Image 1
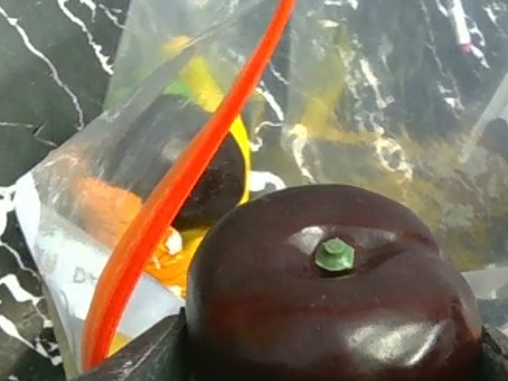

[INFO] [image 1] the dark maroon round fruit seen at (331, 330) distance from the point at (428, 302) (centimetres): 1.9
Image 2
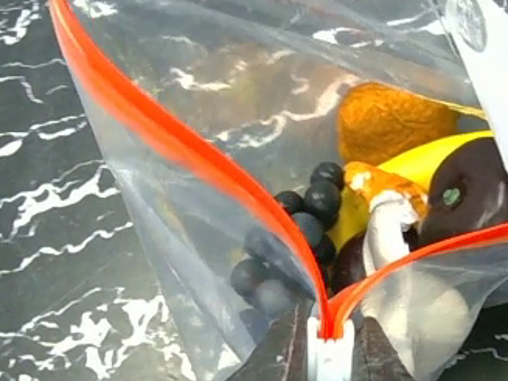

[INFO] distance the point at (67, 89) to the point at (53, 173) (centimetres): 6.7
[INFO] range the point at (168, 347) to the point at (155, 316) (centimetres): 2.1
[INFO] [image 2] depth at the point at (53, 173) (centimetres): 47.5
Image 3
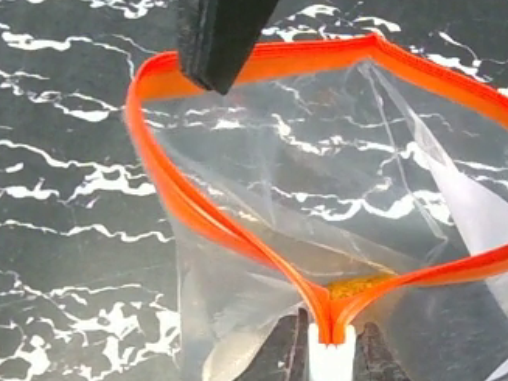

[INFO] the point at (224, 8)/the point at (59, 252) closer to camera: point at (224, 8)
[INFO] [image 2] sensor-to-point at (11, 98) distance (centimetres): 51.9
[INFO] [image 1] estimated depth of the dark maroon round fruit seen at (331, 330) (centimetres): 11.5
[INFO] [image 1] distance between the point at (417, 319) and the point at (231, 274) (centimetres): 3.6
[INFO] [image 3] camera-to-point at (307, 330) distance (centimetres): 13.2
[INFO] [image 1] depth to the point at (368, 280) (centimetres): 12.1
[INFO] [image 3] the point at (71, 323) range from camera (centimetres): 43.2
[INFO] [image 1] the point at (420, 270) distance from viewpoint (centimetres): 12.3
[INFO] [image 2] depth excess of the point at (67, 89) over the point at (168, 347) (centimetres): 11.3
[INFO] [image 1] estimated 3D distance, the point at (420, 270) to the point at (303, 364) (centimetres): 2.8
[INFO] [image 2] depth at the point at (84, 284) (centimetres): 42.9
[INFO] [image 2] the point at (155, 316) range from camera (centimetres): 40.2
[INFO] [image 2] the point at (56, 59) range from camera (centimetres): 52.0
